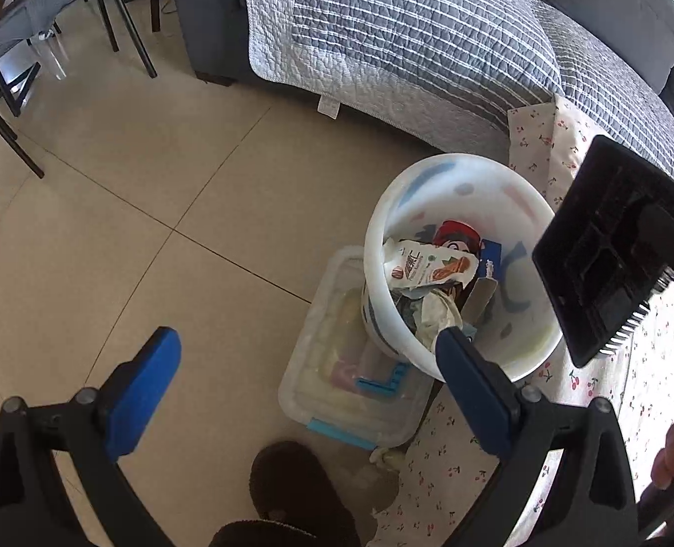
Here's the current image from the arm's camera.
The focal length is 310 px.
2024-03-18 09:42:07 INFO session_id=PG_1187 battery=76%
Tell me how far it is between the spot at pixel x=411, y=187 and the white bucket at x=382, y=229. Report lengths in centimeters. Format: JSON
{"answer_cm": 5.6}
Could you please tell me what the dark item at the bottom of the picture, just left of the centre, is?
It is a dark shoe or slipper on someone's foot.
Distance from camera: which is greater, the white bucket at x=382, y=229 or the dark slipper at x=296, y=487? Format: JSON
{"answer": "dark slipper"}
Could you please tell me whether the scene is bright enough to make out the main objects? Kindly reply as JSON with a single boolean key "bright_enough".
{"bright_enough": true}
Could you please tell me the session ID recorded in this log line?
The session ID is PG_1187.
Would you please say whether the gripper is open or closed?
It is open.
